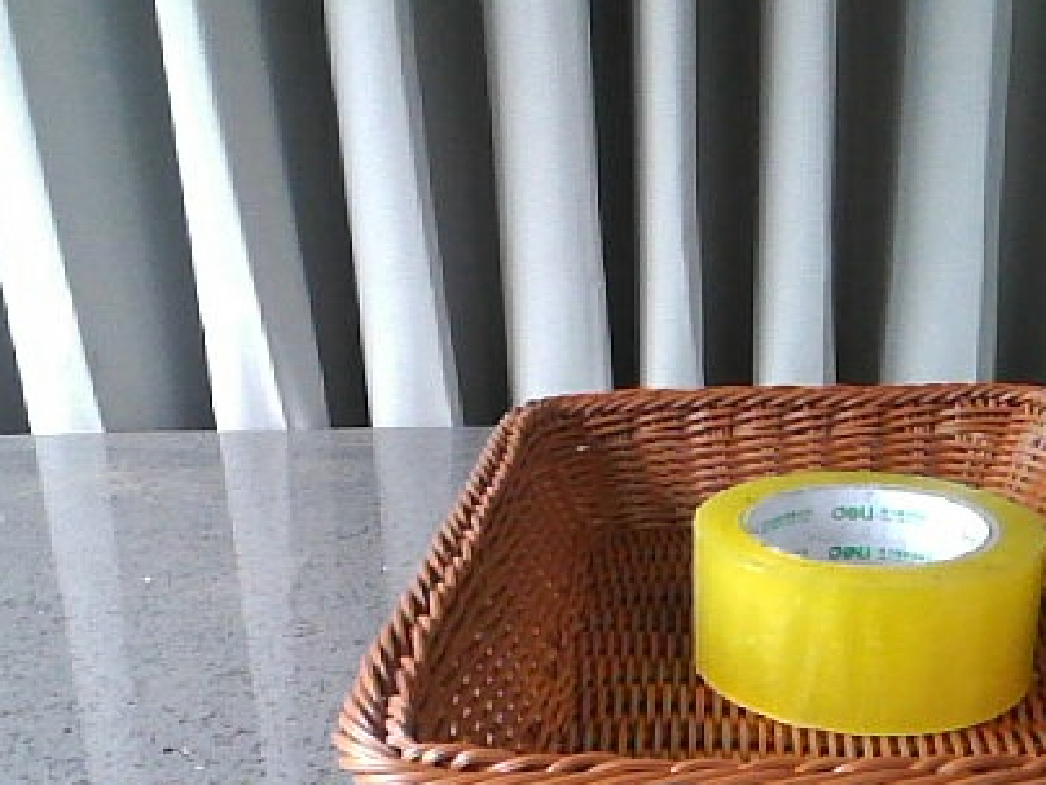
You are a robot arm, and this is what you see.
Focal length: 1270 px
Input: What's the distance to the tape near [866, 599] from the camera position in inches? A rough figure will do. Just the number.
Output: 14
Input: Find the true width of the tape near [866, 599]. (in inches) A rough figure will do. Just the number.
Output: 4
